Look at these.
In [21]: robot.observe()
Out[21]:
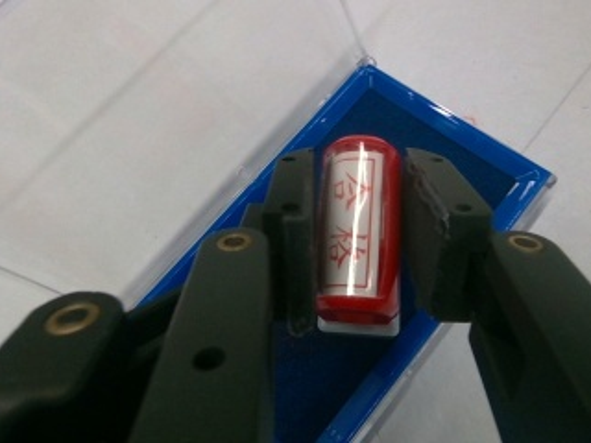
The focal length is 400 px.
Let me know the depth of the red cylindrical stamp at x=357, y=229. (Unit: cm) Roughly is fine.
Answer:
approx. 10 cm
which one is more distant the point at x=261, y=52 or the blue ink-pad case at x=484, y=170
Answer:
the point at x=261, y=52
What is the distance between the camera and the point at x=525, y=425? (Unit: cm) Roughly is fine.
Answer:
approx. 6 cm
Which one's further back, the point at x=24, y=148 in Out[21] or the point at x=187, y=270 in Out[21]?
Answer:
the point at x=24, y=148 in Out[21]
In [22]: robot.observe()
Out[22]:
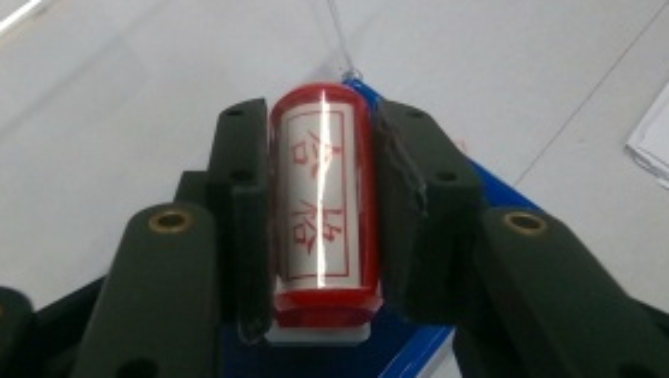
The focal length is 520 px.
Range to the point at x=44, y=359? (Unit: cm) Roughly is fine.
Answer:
approx. 6 cm
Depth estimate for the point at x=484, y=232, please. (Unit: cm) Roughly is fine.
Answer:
approx. 8 cm
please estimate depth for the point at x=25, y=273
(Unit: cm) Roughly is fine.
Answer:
approx. 18 cm
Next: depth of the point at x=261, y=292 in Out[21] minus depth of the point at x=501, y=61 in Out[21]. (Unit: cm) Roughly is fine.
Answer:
approx. -10 cm
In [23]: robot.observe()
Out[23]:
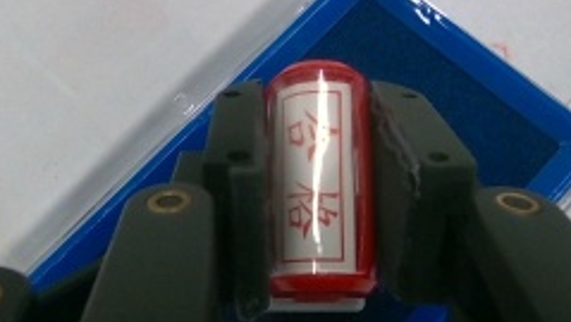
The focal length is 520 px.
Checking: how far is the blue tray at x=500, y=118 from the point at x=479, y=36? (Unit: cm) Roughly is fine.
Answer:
approx. 3 cm
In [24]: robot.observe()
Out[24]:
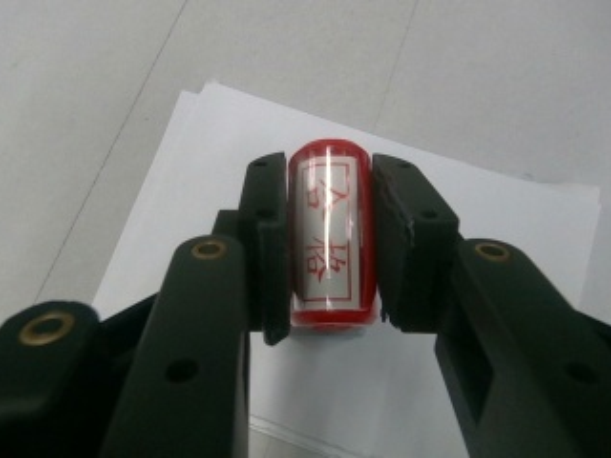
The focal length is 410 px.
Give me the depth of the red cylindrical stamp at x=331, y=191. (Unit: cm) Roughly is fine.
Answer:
approx. 10 cm
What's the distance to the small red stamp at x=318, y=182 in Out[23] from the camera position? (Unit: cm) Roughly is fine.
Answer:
approx. 10 cm
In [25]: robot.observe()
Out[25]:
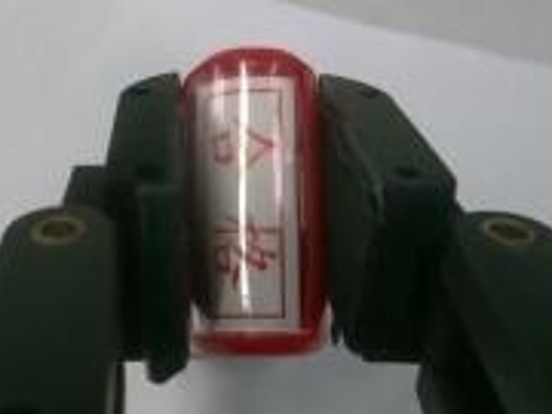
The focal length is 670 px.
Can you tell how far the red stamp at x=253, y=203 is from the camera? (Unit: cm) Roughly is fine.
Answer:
approx. 10 cm
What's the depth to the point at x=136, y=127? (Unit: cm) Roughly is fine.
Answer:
approx. 10 cm
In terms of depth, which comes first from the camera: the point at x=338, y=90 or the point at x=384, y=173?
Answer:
the point at x=384, y=173
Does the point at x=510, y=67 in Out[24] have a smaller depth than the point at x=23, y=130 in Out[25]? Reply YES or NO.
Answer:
NO
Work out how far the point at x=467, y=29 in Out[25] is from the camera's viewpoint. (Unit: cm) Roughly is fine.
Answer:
approx. 15 cm
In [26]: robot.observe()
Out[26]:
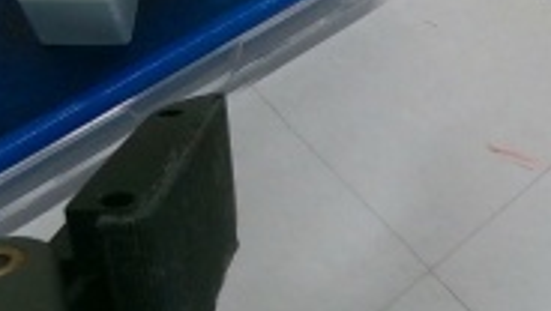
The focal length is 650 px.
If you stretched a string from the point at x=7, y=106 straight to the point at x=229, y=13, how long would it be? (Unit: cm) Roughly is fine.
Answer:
approx. 6 cm
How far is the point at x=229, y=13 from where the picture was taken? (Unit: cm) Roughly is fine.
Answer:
approx. 18 cm
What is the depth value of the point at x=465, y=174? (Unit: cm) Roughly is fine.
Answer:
approx. 17 cm
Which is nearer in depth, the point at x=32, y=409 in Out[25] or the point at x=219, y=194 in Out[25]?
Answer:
the point at x=32, y=409 in Out[25]
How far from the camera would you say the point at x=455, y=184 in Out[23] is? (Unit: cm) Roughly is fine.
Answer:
approx. 8 cm
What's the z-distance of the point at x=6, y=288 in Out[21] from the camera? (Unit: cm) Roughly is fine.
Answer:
approx. 18 cm
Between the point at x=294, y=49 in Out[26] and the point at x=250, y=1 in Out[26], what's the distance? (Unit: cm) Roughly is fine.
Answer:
approx. 2 cm
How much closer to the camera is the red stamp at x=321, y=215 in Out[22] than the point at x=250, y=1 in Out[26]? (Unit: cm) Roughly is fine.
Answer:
8 cm
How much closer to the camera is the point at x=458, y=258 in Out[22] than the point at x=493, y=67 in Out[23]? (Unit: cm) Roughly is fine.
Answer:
5 cm
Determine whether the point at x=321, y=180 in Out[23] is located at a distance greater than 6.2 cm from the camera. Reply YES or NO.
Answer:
YES
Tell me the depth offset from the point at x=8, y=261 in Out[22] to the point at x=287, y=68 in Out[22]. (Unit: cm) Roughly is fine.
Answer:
approx. 4 cm
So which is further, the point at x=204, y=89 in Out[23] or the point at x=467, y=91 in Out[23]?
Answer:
the point at x=204, y=89 in Out[23]
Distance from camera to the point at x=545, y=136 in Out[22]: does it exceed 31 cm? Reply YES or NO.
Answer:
NO
